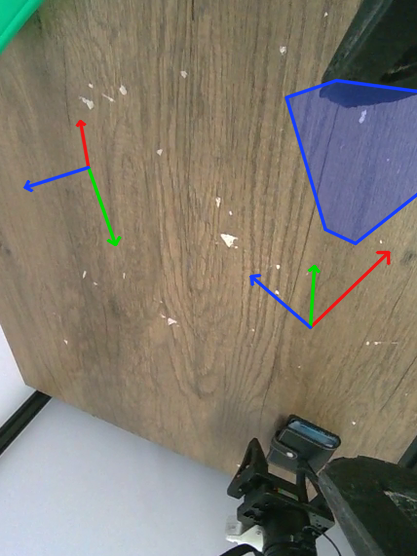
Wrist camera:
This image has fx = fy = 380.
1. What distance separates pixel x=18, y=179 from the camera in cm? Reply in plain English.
47.7 centimetres from the camera.
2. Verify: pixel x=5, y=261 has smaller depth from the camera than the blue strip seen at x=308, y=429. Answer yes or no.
no
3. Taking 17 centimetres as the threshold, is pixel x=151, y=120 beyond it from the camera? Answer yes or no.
yes
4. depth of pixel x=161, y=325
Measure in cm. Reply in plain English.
About 52.2 centimetres from the camera.
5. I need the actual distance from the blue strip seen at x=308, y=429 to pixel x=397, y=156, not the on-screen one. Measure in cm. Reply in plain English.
Around 36.5 centimetres, point to point.
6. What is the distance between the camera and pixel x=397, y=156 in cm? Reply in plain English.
The depth is 29.5 centimetres.
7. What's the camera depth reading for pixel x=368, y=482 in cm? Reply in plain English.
Estimated at 8.3 centimetres.
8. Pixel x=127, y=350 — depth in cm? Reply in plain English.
About 59.0 centimetres from the camera.
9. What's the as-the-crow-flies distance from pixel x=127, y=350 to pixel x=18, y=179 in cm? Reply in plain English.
28.6 centimetres or so.
